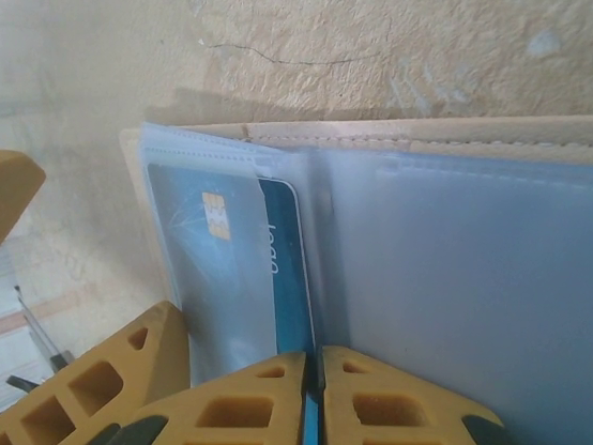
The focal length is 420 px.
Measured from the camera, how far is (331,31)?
0.243 feet

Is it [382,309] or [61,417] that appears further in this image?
[61,417]

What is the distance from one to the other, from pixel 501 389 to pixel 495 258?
0.02 meters

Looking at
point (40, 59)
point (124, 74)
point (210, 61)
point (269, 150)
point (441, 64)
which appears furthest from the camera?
point (40, 59)

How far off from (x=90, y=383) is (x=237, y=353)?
36 millimetres

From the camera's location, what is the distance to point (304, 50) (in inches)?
3.15

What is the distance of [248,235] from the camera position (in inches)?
3.68

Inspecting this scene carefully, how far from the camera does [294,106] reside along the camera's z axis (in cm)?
8.6

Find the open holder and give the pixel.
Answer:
(454, 133)

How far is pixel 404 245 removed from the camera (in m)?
0.07

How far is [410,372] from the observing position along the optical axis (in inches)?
3.10

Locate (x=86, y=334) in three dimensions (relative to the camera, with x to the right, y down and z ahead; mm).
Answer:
(-159, 85, 325)

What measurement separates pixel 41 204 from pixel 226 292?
0.887ft

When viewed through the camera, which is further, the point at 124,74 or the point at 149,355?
the point at 124,74

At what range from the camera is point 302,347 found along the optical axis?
9.2 centimetres

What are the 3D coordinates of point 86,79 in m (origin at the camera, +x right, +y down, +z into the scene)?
(-0.085, -0.058, 0.172)

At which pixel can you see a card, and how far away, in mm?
[285, 272], 88 mm

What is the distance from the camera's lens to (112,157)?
17.4cm

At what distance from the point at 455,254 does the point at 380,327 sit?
2.4cm
